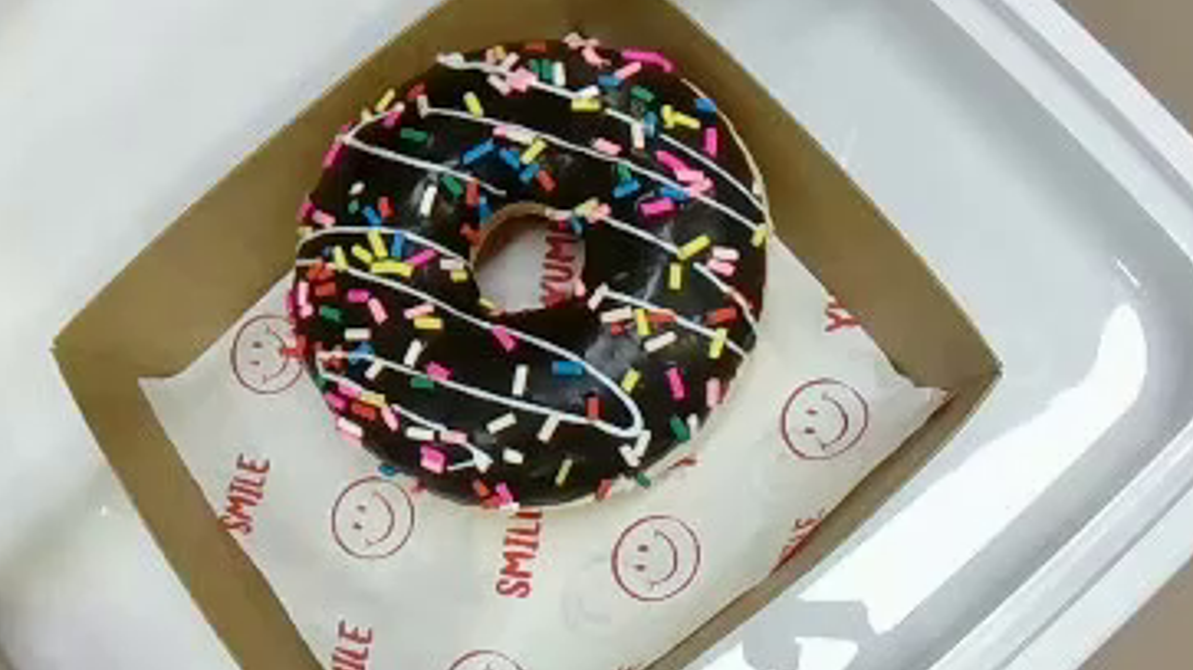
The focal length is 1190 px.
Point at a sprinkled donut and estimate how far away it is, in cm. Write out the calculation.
Position in the image: (540, 405)
Edge pixels: (500, 508), (558, 42)
Apparent size = √((558 − 500)² + (508 − 42)²) = 470 px
Real size ≈ 9.0 cm
Depth = focal length × real size ÷ apparent size = 1190 × 9.0 ÷ 470 = 22.8 cm
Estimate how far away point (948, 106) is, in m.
0.236
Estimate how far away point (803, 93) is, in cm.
24.9
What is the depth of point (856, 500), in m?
0.214
